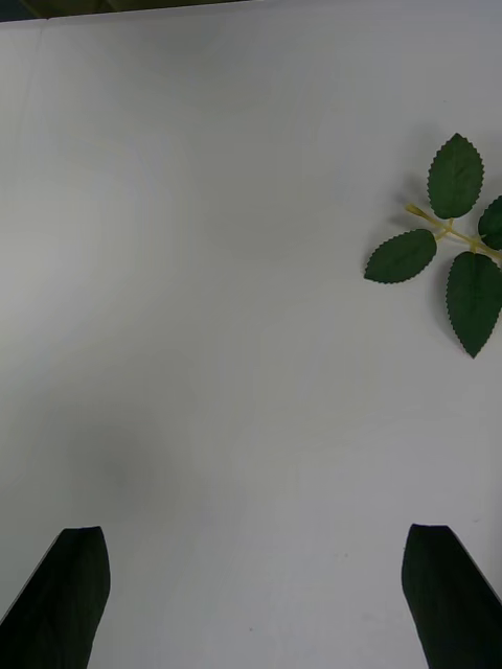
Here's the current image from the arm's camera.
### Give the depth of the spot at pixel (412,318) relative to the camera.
Roughly 25.2 cm.

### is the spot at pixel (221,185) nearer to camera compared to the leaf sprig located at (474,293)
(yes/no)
No.

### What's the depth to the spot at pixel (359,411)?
Roughly 25.9 cm.

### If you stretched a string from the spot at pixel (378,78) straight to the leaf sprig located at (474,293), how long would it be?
Roughly 15.5 cm.

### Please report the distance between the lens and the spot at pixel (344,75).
Roughly 27.5 cm.

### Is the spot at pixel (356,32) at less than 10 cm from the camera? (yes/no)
No.

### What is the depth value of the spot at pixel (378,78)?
Roughly 26.8 cm.

